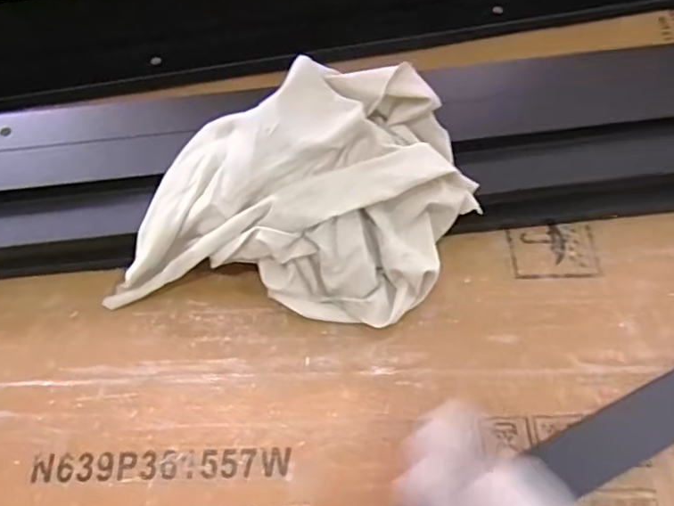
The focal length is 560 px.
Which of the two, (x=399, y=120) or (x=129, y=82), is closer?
(x=399, y=120)

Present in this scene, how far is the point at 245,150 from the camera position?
0.363 m

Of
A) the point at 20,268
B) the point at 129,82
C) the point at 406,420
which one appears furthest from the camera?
the point at 129,82

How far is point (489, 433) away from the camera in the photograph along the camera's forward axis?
1.211ft

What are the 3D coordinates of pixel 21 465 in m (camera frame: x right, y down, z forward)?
(-0.203, 0.137, 0.350)

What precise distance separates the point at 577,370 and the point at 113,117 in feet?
1.393

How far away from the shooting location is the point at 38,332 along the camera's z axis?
0.398 metres

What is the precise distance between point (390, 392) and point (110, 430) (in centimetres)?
18.8

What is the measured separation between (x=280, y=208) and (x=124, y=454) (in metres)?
0.189

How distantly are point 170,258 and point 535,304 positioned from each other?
0.865ft

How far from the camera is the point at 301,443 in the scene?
1.194 ft

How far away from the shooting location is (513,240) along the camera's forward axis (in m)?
0.435

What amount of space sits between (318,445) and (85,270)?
0.215m

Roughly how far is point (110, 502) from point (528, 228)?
35.0 centimetres

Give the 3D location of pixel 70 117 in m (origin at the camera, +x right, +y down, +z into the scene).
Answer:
(-0.221, -0.113, 0.455)

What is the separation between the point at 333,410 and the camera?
374 mm

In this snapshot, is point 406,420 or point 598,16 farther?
point 598,16

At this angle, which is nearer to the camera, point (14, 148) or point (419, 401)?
point (419, 401)

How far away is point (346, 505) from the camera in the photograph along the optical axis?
34.7 cm

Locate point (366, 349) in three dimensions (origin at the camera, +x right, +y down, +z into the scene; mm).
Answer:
(21, 68, 393)

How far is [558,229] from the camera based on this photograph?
440mm

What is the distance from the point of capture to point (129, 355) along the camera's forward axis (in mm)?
392

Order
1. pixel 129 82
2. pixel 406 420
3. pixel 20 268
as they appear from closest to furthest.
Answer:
pixel 406 420 → pixel 20 268 → pixel 129 82
